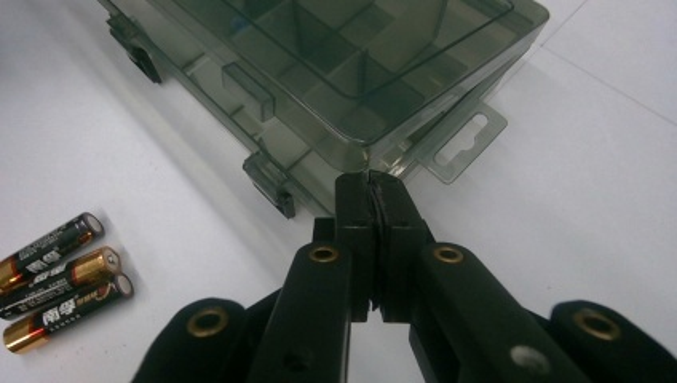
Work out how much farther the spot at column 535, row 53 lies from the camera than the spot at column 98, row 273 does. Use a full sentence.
From the camera, the spot at column 535, row 53 is more distant than the spot at column 98, row 273 by 49 millimeters.
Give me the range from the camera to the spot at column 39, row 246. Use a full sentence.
The spot at column 39, row 246 is at a depth of 159 millimeters.
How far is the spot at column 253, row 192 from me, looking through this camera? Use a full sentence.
Along the camera's viewing axis, the spot at column 253, row 192 is 177 millimeters out.
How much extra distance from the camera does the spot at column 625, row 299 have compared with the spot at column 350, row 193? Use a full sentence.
Behind the spot at column 350, row 193, at a greater camera distance, sits the spot at column 625, row 299, by 61 millimeters.
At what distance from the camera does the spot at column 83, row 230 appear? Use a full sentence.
The picture puts the spot at column 83, row 230 at a depth of 162 millimeters.
